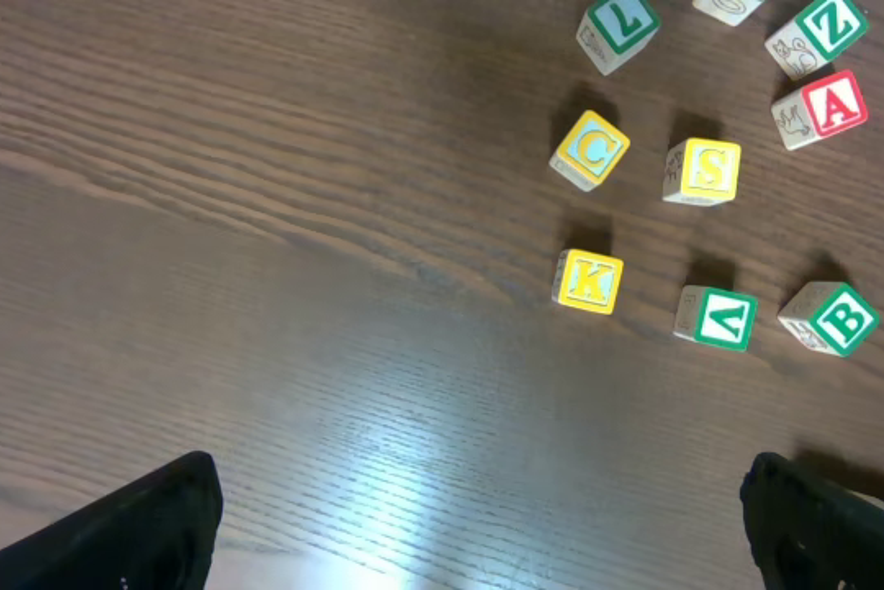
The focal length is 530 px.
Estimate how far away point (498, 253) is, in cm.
31.5
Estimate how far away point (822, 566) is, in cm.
7.1
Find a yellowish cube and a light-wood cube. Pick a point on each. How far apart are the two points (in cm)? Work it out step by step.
Yellowish cube: pixel (588, 279), depth ≈ 28.6 cm
Light-wood cube: pixel (820, 112), depth ≈ 28.2 cm
Difference across the image ≈ 15.3 cm
Depth difference = 28.6 − 28.2 = 0.4 cm
Straight-line distance = √(difference across the image² + depth difference²) = √(15.3² + 0.4²) = 15.3 cm
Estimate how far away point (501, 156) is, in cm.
31.3
